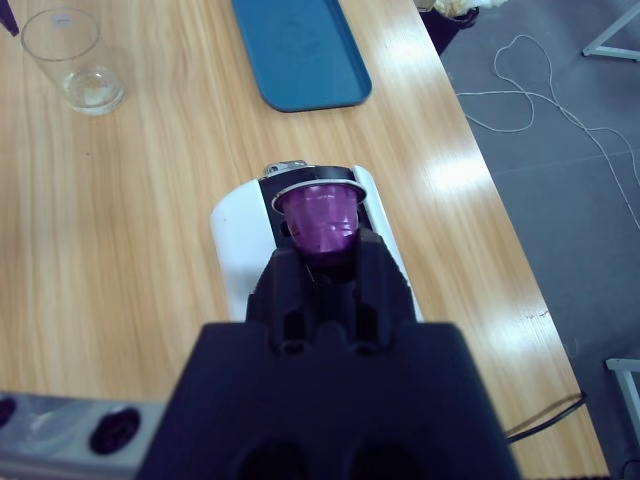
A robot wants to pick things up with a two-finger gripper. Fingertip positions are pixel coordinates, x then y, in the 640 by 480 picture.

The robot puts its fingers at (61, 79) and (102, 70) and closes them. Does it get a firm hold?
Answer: No

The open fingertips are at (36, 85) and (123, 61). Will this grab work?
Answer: Yes

